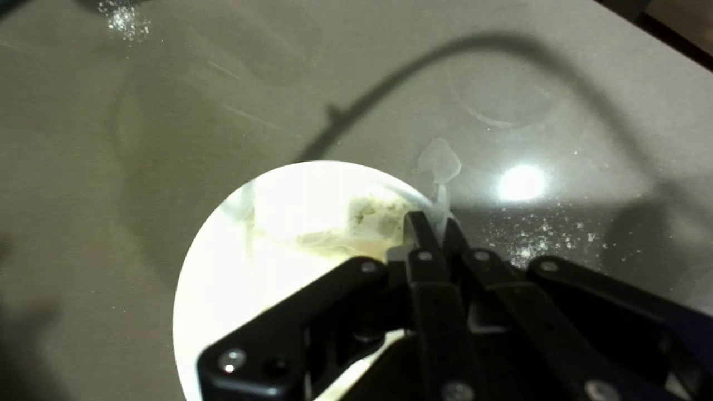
* **depth to the surface at x=581, y=249 (cm):** 21.8
* **the surface at x=77, y=362 distance to camera (cm):** 32.5
* **the surface at x=327, y=23 vs the surface at x=635, y=222 nearer:** surface at x=635, y=222
* **farther of the surface at x=223, y=156 and the surface at x=226, y=275:** surface at x=223, y=156
